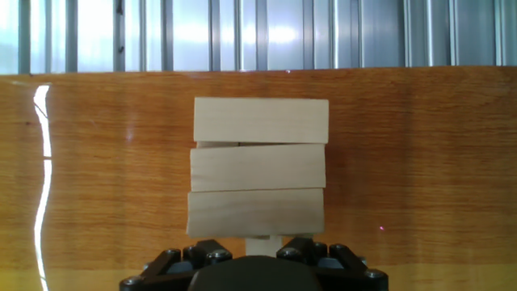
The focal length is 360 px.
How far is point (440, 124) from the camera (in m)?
0.304
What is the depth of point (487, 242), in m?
0.301
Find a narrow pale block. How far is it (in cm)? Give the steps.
Pixel: (232, 120)
Endpoints: (195, 118), (328, 121)
Span in the image = √((328 − 195)² + (121 − 118)²) = 133 px
Actual span ≈ 7.4 cm
Distance from the camera = focal length × actual span / span in the image = 360 × 7.4 / 133 = 20.0 cm
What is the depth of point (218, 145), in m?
0.206
